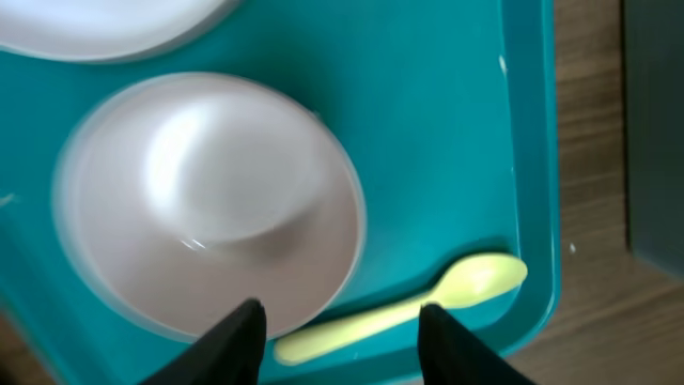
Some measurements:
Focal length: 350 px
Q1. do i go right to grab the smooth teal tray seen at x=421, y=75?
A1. Yes

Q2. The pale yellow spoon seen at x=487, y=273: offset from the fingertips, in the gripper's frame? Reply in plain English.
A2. Using the gripper's own axes, the move from the fingertips to the pale yellow spoon seen at x=487, y=273 is 3.3 inches to the right, 2.3 inches down and 3.5 inches forward.

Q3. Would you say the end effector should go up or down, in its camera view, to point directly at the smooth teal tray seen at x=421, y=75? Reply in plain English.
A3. To face the smooth teal tray seen at x=421, y=75 head-on, the arm should shift in its camera frame up.

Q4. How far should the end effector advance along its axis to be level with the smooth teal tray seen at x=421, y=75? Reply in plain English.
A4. Along the gripper's pointing direction, the smooth teal tray seen at x=421, y=75 lies ahead of the fingertips by 4.3 inches.

